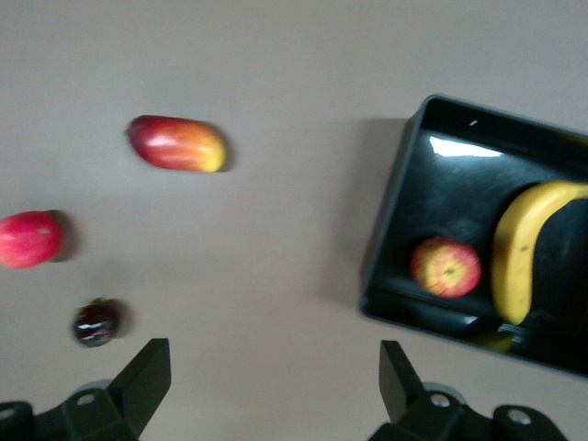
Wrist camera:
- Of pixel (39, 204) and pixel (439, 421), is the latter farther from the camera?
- No.
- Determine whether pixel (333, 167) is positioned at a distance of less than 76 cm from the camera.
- Yes.
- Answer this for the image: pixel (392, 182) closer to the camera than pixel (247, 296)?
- Yes.
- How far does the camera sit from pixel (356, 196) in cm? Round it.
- Around 47 cm.
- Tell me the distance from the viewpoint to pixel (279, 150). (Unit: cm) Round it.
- Around 46 cm.
